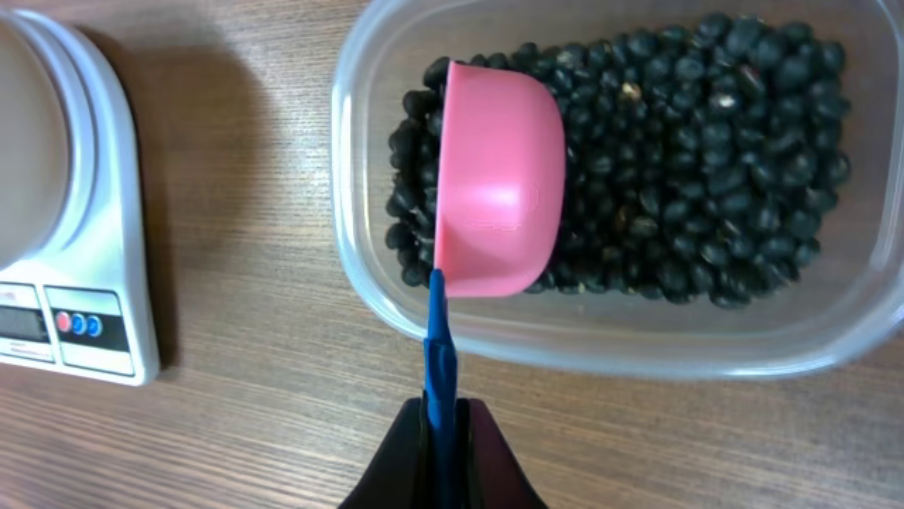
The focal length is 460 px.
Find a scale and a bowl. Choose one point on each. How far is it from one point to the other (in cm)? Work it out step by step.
Scale: at (76, 324), depth ≈ 28.1 cm
Bowl: at (616, 334), depth ≈ 13.7 cm
Difference in the image plane ≈ 28.1 cm
Depth difference = 28.1 - 13.7 = 14.4 cm
Straight-line distance = √(difference in the image plane² + depth difference²) = √(28.1² + 14.4²) = 31.6 cm
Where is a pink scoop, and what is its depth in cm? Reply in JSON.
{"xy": [500, 190], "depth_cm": 11.6}
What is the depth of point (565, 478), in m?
0.214
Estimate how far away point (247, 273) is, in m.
0.259
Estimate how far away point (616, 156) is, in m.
0.167
